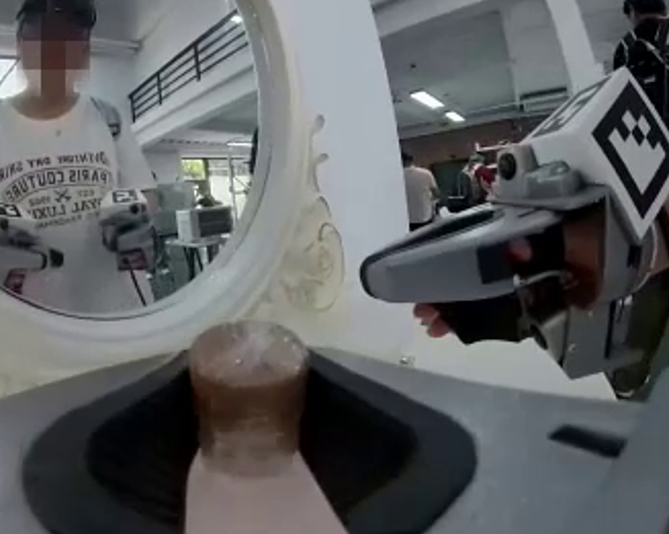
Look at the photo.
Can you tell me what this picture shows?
A gripper's-eye view shows a brownish, see-through cylindrical object up close, with a handheld gripper on the right and a person reflected in an ornate mirror on the left.
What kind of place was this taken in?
A large indoor workspace
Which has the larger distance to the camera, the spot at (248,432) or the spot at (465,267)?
Looks like the spot at (465,267).
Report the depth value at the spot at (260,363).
9.3 centimetres, roughly.
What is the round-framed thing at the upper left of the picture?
A mirror with an ornate white frame
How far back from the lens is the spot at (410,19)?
226.9 centimetres, roughly.
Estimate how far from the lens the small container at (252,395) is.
The camera is 8.9 centimetres from the small container at (252,395).
